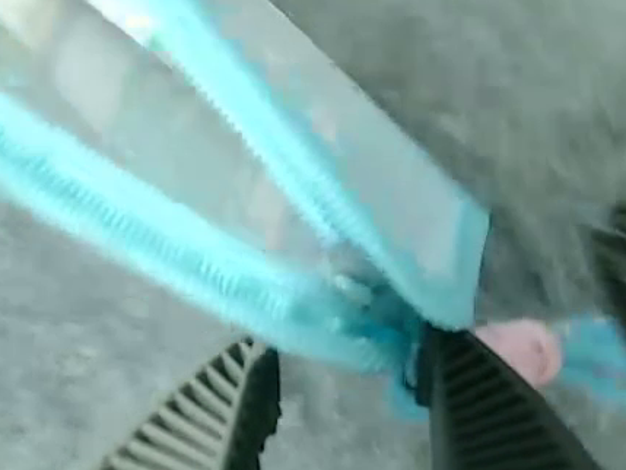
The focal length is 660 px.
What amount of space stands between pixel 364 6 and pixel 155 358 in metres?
0.13

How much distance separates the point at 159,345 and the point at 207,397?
10.7cm

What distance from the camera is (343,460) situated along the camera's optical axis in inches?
8.03

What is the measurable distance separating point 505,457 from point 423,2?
159 mm

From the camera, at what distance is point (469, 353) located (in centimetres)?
11.8

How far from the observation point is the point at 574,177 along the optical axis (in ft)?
0.67

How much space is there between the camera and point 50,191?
0.413ft

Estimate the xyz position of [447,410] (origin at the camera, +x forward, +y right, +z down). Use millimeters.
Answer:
(104, 22, 28)

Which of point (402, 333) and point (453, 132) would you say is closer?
point (402, 333)

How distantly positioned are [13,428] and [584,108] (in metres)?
0.20

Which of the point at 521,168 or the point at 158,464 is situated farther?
the point at 521,168

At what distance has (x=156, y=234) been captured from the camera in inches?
4.84

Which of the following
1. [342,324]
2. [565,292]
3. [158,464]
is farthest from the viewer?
[565,292]

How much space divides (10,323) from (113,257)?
0.124 ft

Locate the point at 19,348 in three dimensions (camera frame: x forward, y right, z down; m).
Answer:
(0.212, -0.092, 0.036)

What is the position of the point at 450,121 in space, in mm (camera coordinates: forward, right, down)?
(208, 43, -36)

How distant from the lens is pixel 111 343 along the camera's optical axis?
210 millimetres

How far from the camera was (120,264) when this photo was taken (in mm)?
212

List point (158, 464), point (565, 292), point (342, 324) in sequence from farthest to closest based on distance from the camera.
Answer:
point (565, 292), point (342, 324), point (158, 464)

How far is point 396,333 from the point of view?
0.416 ft

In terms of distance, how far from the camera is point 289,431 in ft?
0.67

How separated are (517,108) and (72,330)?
156 millimetres

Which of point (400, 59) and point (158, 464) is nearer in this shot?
point (158, 464)
